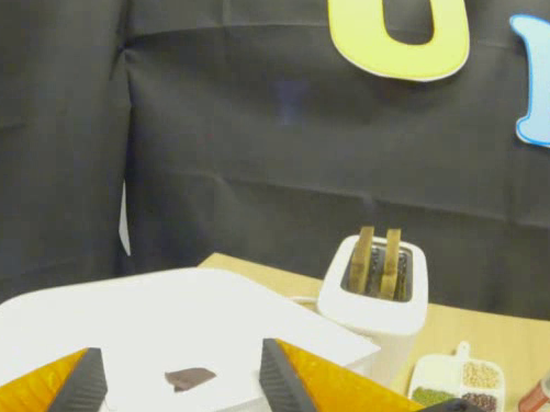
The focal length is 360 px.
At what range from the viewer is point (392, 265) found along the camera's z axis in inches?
14.75

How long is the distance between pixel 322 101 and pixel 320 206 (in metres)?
0.25

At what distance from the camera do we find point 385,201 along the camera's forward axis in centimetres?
71.4

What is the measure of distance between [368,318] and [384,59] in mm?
554

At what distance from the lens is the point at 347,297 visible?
1.147ft

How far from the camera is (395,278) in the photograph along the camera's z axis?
1.211 ft

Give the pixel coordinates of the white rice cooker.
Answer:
(157, 348)

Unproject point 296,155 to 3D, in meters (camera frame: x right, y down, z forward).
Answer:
(0.049, -0.121, 0.739)

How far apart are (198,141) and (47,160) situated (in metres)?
0.36

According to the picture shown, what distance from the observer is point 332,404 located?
10.0 centimetres

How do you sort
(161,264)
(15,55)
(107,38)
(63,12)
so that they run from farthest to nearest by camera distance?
(161,264) > (107,38) > (63,12) > (15,55)

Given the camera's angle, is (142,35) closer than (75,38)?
No

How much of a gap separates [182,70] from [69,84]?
27.6cm

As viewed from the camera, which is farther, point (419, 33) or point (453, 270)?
point (453, 270)

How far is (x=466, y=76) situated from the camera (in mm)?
589

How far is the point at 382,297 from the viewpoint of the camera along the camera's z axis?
0.36 metres

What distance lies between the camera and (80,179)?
0.76 m

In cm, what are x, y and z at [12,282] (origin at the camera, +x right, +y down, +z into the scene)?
(-60.8, 21.9, 64.3)
